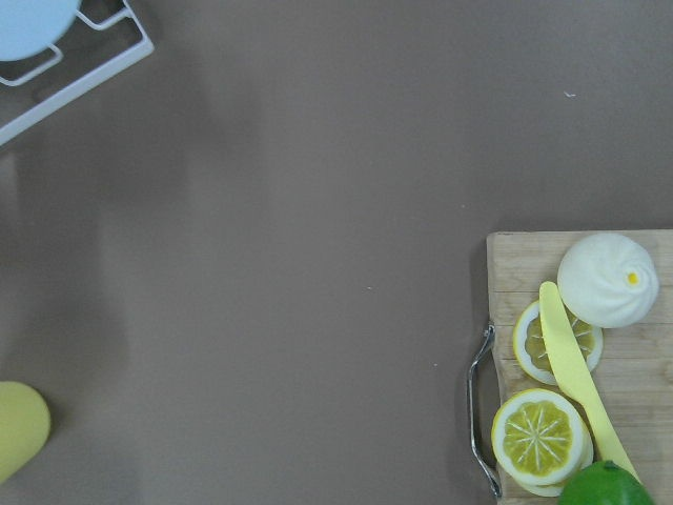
the point at 367,52 distance from lens:
36.3 centimeters.
the point at 8,253 distance from lens:
36.1 centimeters.
the point at 15,412 distance from lens:
31.1 centimeters.
the point at 535,219 distance from lens:
35.2 centimeters.
the point at 602,408 distance from lens:
31.8 centimeters.
the point at 319,329 distance from lens:
35.1 centimeters.
the point at 145,383 depth from viewpoint:
35.1 centimeters.
